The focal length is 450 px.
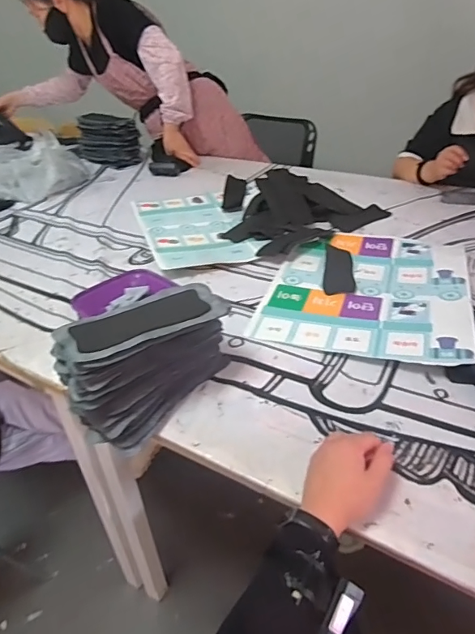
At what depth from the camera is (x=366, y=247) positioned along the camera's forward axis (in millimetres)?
1094

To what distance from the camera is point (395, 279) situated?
974mm

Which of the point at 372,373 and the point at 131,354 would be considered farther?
the point at 372,373

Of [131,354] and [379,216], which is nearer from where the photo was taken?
[131,354]

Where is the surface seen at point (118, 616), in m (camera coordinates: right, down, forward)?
(-0.331, 0.834, 1.258)

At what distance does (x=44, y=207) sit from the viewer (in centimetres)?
150.4

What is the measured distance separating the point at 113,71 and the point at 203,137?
40.2 centimetres

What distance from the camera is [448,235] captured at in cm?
115.8

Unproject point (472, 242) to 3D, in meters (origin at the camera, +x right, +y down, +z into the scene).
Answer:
(0.587, -0.187, 1.127)

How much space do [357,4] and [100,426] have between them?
6.203 feet

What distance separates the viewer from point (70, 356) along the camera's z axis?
591mm

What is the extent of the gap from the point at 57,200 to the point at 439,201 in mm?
1233

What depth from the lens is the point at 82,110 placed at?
2.196 metres

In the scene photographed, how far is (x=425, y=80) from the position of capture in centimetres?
164.6

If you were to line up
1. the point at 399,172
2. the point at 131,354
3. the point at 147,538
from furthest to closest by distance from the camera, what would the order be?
the point at 399,172 → the point at 147,538 → the point at 131,354

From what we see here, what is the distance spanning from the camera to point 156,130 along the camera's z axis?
1929 millimetres

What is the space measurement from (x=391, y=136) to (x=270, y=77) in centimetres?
81.6

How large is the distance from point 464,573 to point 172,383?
1.443 ft

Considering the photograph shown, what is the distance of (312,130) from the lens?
2241 millimetres

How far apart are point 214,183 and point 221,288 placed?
0.642m

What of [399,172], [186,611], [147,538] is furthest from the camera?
[399,172]

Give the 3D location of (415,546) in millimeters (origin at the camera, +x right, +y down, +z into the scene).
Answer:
(202, 261, 514)

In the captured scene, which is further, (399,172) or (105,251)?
(399,172)
